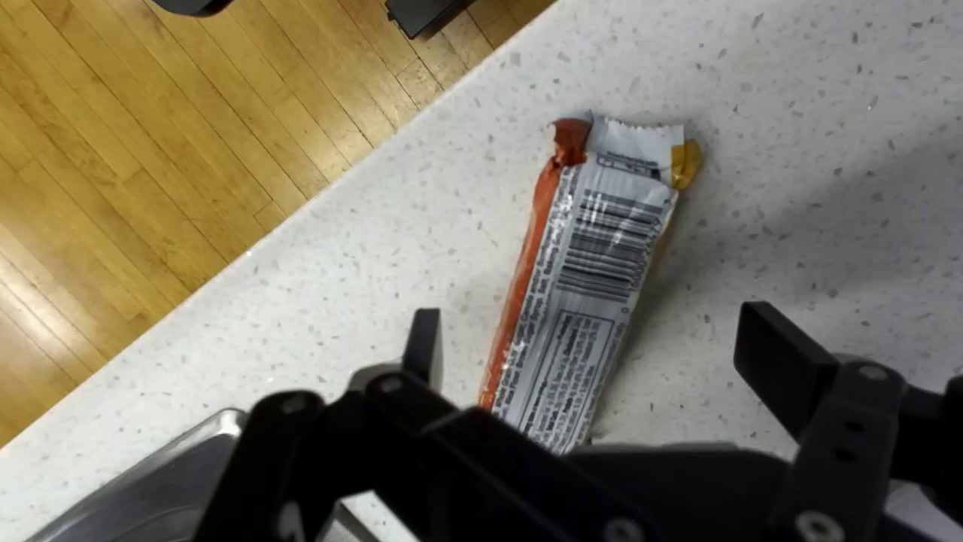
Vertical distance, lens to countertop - 18.4 cm.
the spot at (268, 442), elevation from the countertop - 10.8 cm.
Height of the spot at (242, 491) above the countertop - 11.9 cm.
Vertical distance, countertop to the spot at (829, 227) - 0.0 cm.
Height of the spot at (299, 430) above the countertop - 10.4 cm.
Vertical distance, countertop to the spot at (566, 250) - 2.6 cm.
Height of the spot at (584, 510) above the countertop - 12.4 cm.
